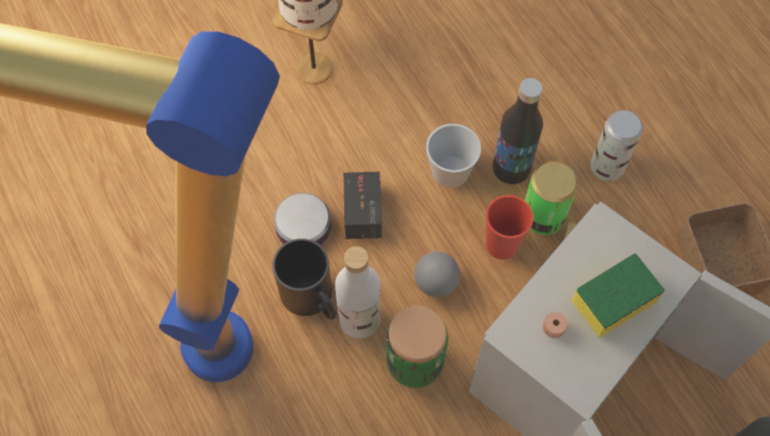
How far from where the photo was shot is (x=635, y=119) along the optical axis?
4.836 ft

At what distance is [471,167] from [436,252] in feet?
0.473

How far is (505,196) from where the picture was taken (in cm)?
145.7

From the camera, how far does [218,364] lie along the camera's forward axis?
4.661 ft

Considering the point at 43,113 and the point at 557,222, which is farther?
the point at 43,113

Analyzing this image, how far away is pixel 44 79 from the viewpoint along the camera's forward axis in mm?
803

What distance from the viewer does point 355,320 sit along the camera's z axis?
1.402 meters

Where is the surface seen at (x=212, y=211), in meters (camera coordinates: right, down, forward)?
(-0.155, -0.006, 0.917)

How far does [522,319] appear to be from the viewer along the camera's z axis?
1.237m

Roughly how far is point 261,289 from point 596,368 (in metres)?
0.529

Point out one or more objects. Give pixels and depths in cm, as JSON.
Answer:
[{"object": "box", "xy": [362, 205], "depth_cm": 150.7}, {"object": "can", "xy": [616, 145], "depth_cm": 147.9}]

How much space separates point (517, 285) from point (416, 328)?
228mm

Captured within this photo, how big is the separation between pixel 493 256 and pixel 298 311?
0.302 metres

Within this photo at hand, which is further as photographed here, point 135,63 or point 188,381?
point 188,381

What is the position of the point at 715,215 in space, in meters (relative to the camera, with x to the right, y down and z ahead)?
(0.491, -0.003, 1.517)

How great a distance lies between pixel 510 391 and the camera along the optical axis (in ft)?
4.280

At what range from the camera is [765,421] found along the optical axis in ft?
4.139

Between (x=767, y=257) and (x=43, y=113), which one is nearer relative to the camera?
(x=767, y=257)
